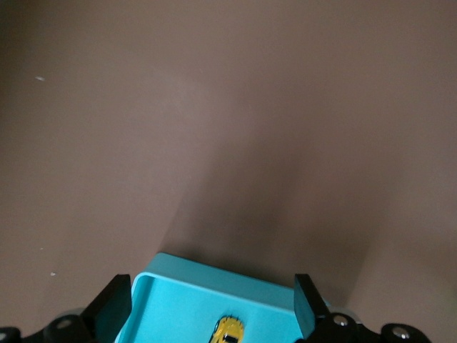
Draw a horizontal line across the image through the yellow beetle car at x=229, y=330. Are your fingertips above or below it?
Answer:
above
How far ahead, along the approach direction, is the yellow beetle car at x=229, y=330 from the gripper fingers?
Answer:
approximately 257 mm
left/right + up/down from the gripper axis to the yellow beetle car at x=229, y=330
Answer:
8 mm to the right; 210 mm down
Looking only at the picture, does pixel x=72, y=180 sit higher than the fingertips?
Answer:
yes
